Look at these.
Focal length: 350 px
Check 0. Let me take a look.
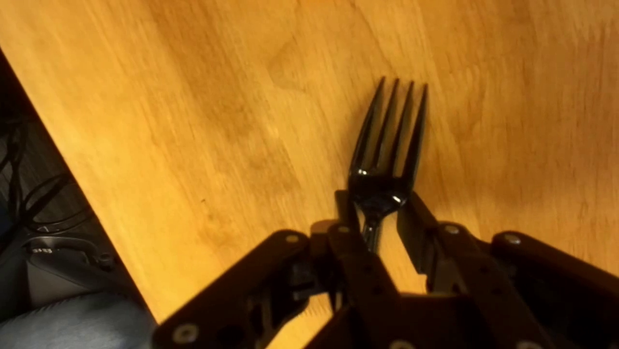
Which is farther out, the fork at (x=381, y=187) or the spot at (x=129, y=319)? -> The spot at (x=129, y=319), by depth.
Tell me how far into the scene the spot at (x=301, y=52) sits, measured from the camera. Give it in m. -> That's 0.160 metres.
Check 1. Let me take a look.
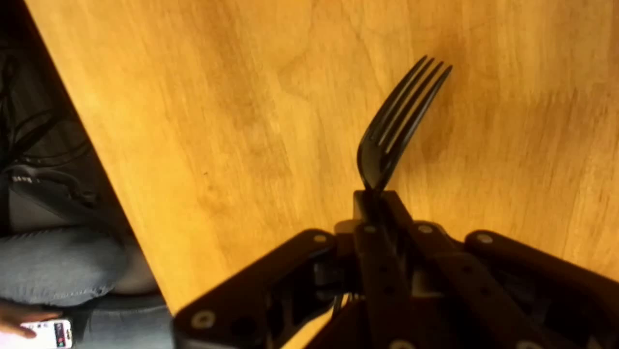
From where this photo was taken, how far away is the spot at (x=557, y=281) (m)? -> Roughly 0.099 metres from the viewpoint.
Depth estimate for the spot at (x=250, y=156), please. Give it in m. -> 0.221 metres.
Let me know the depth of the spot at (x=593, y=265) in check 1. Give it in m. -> It's roughly 0.187 metres from the lens.
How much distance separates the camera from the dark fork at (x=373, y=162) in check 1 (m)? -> Roughly 0.163 metres.
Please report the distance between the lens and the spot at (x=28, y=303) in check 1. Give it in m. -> That's 0.719 metres.
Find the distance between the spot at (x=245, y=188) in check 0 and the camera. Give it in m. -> Approximately 0.195 metres.
